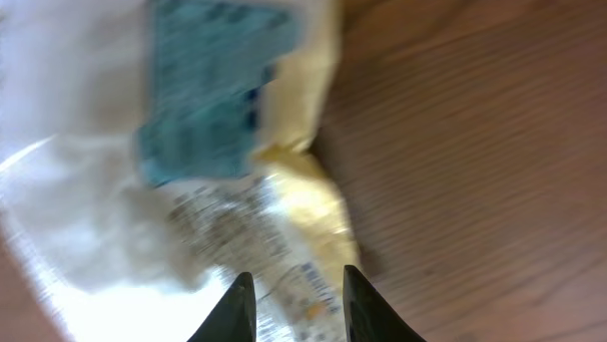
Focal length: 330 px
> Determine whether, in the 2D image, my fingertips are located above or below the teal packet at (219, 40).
Below.
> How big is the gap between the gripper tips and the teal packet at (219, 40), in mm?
Roughly 90 millimeters.
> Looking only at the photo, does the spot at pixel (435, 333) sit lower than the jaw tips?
Yes.
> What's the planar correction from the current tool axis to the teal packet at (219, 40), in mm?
25 millimeters to the left; 68 millimeters up.
